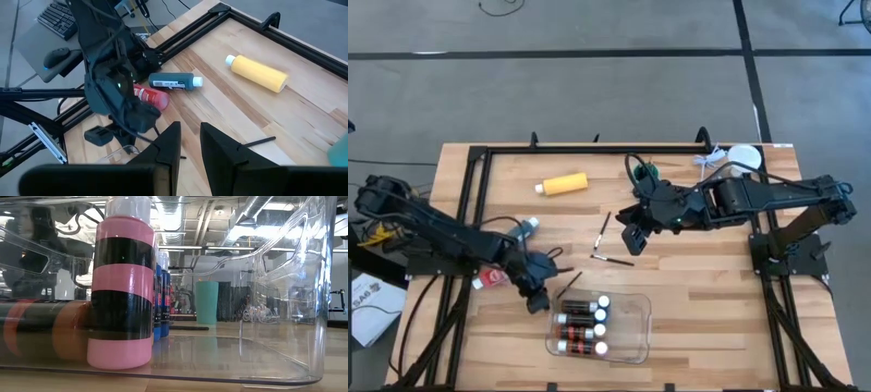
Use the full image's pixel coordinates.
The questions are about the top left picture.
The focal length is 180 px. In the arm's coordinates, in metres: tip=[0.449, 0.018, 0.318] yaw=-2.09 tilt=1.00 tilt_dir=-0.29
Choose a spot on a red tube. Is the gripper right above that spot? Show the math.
Red tube: pixel (151, 97)
Spot straight below the gripper: (231, 192)
Offset right in the image: about -0.178 m
Offset up in the image: about 0.244 m
Image right, in the arm's axes = (cos(yaw), sin(yaw)) = (cos(-2.09), sin(-2.09)) = (-0.496, -0.868)
Image up, in the arm's axes = (-sin(yaw), cos(yaw)) = (0.868, -0.496)
Move = offset right * image right + offset up * image up = -0.178 * (-0.496, -0.868) + 0.244 * (0.868, -0.496) = (0.300, 0.033) m
Target = tip + move = (0.449, 0.018) + (0.300, 0.033) = (0.749, 0.051) m
Distance to move = sqrt(0.300^2 + 0.033^2) = 0.302 m
Lined up (within 0.02 m)? 0.302 >= 0.02, so no
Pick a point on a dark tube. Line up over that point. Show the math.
Dark tube: pixel (173, 82)
Spot straight below the gripper: (231, 192)
Offset right in the image: about -0.110 m
Offset up in the image: about 0.284 m
Image right, in the arm's axes = (cos(yaw), sin(yaw)) = (cos(-2.09), sin(-2.09)) = (-0.496, -0.868)
Image up, in the arm's axes = (-sin(yaw), cos(yaw)) = (0.868, -0.496)
Move = offset right * image right + offset up * image up = -0.110 * (-0.496, -0.868) + 0.284 * (0.868, -0.496) = (0.301, -0.045) m
Target = tip + move = (0.449, 0.018) + (0.301, -0.045) = (0.750, -0.027) m
Distance to move = sqrt(0.301^2 + (-0.045)^2) = 0.304 m
Lined up to begin with (within 0.02 m)? 0.304 >= 0.02, so no
